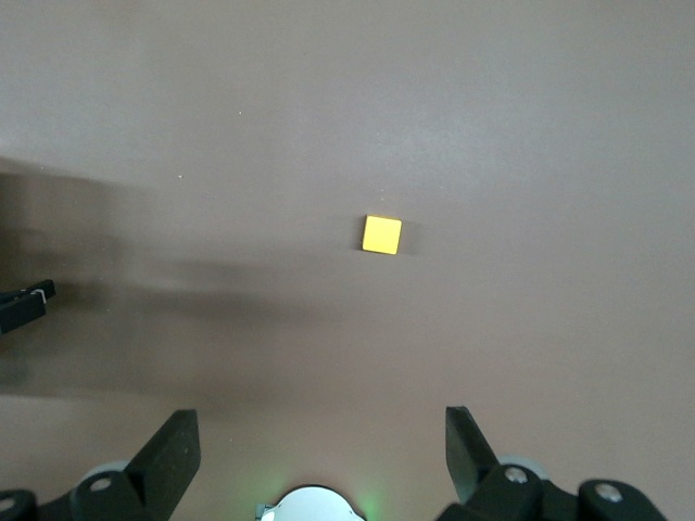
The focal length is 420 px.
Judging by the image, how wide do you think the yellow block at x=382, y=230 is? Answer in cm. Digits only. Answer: 5.1
